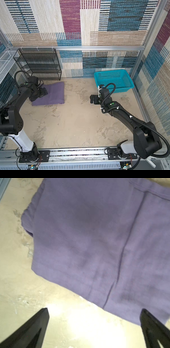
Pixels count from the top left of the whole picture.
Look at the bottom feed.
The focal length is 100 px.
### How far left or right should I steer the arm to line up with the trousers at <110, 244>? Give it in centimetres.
It comes to 3.0 cm to the right.

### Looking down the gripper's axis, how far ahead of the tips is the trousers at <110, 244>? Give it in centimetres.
Something like 11.9 cm.

